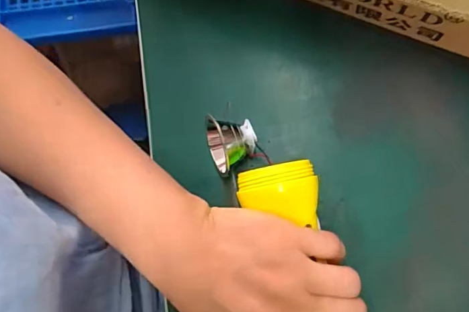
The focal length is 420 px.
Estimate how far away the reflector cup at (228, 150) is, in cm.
29.0
